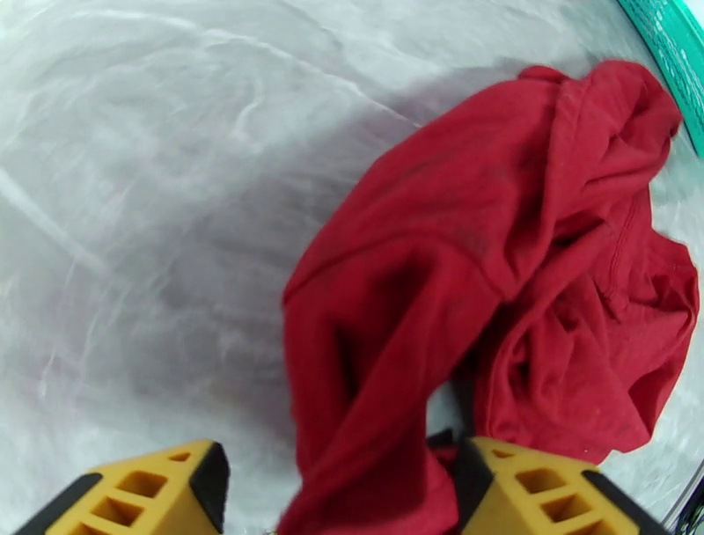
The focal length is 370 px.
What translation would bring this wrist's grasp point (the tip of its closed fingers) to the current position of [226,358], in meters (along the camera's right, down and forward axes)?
(-0.049, -0.015, 0.050)

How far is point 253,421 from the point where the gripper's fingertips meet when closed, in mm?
63

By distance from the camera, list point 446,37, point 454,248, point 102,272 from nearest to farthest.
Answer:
1. point 454,248
2. point 102,272
3. point 446,37

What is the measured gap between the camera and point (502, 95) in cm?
13.8

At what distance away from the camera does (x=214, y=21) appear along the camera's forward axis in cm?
15.5

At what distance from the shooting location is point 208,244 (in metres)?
0.14

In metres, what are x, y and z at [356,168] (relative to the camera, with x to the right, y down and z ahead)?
(0.006, -0.048, 0.160)

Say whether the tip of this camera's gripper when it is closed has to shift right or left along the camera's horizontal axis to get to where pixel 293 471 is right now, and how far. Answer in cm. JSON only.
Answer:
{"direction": "left", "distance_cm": 2.3}

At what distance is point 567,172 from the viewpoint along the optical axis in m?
0.11

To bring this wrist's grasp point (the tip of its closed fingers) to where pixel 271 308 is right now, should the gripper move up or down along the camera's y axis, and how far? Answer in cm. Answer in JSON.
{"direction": "up", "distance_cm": 3.5}

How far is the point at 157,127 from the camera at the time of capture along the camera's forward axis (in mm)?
144

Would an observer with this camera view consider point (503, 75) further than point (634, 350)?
Yes

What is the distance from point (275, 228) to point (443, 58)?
0.462ft

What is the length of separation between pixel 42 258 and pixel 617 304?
0.976ft

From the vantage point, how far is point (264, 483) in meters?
0.14

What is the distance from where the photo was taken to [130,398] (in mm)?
129

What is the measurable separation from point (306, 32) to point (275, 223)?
11.0 cm

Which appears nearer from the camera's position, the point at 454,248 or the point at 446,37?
the point at 454,248

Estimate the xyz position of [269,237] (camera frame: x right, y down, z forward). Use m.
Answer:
(-0.030, -0.016, 0.149)

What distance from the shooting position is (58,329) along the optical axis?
12.5cm

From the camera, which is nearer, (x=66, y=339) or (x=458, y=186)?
(x=458, y=186)

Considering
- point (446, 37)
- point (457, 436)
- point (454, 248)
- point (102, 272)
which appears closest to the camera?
point (454, 248)

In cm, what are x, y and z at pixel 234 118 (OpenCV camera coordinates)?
(-4.9, -7.2, 15.2)

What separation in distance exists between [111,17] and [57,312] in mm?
176

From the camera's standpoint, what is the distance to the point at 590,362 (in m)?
0.13

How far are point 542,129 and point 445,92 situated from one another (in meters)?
0.07

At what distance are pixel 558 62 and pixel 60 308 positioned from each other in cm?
35.0
